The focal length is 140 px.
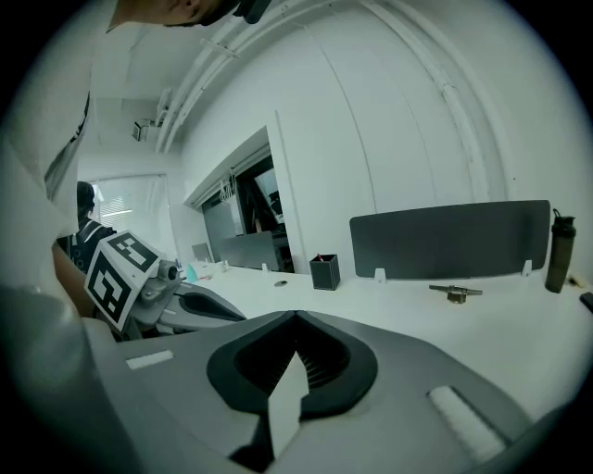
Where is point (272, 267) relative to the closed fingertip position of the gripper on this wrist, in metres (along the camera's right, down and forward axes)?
(-0.133, 0.122, 0.688)

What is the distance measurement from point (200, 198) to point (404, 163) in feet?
7.824

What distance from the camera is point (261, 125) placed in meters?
0.864

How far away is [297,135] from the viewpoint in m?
0.755

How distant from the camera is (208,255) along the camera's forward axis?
1.398 m

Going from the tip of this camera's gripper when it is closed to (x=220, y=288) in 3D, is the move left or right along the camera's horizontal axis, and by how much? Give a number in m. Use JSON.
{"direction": "left", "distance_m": 0.413}

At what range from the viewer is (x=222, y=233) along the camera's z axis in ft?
6.496

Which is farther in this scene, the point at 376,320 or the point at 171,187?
the point at 171,187

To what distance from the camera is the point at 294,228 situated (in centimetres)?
88.5

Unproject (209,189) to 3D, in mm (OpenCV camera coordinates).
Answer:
(-1157, -633, 1635)

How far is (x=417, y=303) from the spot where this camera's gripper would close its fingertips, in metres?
0.412

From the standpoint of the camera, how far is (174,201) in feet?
6.085

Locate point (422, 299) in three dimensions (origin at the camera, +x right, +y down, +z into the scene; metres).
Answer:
(0.357, 0.179, 0.302)

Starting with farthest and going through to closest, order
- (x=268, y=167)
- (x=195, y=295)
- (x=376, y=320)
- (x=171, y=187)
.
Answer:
(x=171, y=187) > (x=268, y=167) > (x=376, y=320) > (x=195, y=295)

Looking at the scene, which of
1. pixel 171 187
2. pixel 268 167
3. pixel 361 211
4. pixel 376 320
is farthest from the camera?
pixel 171 187

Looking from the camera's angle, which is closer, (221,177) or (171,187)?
(221,177)

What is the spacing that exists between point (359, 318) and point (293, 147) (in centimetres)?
92.5

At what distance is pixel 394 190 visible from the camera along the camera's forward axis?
0.571m

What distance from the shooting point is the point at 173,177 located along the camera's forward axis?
1813mm

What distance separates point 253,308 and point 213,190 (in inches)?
67.46

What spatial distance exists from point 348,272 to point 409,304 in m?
0.465

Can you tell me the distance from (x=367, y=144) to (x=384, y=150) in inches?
3.43

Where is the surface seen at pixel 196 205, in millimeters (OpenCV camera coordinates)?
(-1697, -525, 2054)

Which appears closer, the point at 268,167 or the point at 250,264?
the point at 250,264

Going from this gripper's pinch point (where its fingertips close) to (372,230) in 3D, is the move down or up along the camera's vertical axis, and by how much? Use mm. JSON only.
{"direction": "up", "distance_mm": 73}

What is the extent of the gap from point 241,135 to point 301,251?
3.534ft

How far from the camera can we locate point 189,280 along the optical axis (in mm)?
839
